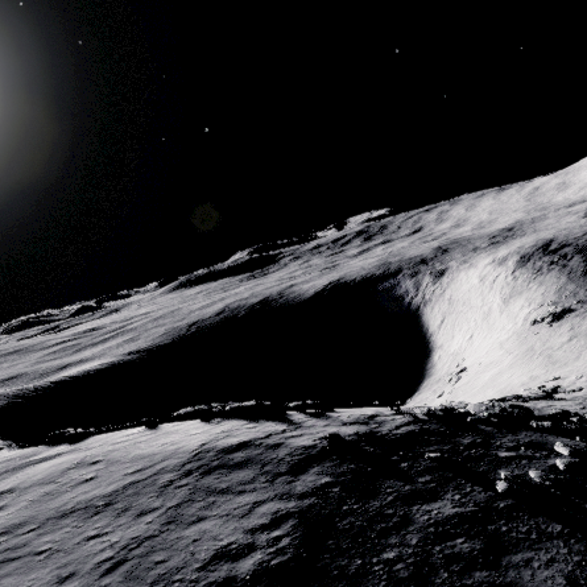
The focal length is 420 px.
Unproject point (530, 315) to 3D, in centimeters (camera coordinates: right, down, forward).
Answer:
(3217, 275, 5838)

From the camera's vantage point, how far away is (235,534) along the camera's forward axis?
11.6 metres

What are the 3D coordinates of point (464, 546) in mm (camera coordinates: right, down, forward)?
(4037, 5902, 10711)

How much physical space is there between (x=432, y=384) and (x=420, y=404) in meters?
5.91

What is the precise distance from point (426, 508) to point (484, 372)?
4766 cm

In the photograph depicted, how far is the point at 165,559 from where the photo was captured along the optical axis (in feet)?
36.1

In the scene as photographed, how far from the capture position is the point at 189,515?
12699 mm

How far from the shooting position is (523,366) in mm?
48957

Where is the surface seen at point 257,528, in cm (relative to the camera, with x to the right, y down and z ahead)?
(-95, 610, 1180)

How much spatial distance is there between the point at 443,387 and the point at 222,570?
182 feet

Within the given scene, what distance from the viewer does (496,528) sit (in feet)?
37.2

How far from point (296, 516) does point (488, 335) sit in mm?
58280

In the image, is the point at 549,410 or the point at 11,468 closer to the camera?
the point at 11,468

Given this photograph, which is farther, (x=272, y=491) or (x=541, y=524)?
(x=272, y=491)

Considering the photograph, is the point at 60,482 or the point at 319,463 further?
the point at 60,482

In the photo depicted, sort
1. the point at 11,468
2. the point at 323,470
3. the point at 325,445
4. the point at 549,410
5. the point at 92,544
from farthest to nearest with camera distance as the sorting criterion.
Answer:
the point at 549,410, the point at 11,468, the point at 325,445, the point at 323,470, the point at 92,544

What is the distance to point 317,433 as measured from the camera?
1739 centimetres

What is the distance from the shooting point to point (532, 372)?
45.5 m

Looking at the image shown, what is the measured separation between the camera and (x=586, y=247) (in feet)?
213

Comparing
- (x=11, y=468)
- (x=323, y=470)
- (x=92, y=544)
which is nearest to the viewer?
(x=92, y=544)

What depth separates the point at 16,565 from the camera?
1192 centimetres

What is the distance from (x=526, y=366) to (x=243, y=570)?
153 feet

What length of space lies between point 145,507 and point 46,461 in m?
8.74
